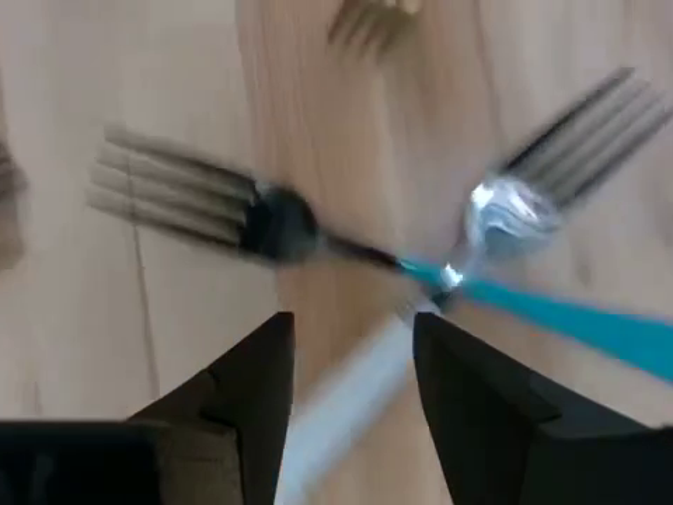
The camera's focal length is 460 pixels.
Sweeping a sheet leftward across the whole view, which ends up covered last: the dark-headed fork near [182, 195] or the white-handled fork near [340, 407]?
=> the dark-headed fork
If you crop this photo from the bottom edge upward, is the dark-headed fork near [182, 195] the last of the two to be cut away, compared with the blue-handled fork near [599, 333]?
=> yes
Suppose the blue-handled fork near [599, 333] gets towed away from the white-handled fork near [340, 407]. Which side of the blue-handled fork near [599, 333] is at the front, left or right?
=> right
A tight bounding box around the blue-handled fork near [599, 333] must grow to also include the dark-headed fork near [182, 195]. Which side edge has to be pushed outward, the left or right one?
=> left
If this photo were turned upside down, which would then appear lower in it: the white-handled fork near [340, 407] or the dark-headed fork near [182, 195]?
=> the dark-headed fork
